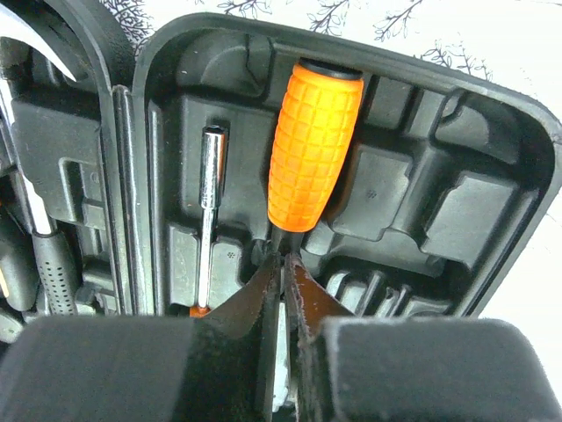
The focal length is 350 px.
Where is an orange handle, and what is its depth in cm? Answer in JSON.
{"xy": [320, 105], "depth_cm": 11.0}
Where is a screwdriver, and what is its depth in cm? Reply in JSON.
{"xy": [213, 147], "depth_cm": 13.2}
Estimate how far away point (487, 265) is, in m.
0.138
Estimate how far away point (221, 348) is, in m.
0.038
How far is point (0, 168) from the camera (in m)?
0.147
